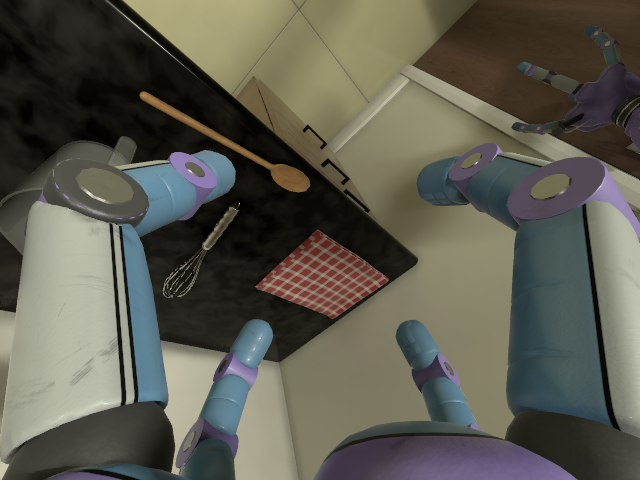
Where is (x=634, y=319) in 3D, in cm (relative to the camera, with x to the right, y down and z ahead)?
(5.2, 1.3, 4.8)

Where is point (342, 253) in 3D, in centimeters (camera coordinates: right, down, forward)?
(5.7, 3.4, 73.2)

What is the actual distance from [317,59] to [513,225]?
4.396 ft

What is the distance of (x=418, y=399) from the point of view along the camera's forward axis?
710 millimetres

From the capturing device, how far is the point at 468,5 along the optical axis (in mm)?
1209

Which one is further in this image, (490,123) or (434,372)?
(490,123)

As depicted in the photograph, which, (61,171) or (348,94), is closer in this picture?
(61,171)

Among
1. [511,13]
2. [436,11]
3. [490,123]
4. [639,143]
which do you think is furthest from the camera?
[436,11]

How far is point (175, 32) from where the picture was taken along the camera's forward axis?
1020mm

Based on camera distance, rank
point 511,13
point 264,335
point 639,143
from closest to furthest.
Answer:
1. point 264,335
2. point 639,143
3. point 511,13

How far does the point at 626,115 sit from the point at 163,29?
1.328 metres

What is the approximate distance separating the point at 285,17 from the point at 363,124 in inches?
20.39

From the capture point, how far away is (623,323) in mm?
48

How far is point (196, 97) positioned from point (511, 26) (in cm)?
118.3

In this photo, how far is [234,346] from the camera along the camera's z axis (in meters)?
0.182

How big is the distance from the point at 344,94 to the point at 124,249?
4.701ft

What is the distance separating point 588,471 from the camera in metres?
0.039

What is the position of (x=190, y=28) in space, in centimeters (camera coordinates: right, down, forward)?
(-46.3, -75.6, 102.4)

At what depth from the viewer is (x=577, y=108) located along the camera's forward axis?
61.9 centimetres

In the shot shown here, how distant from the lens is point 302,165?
0.545 m

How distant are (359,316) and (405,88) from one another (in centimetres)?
100.6

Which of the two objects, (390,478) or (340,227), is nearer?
(390,478)

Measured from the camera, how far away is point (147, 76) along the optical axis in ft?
1.272
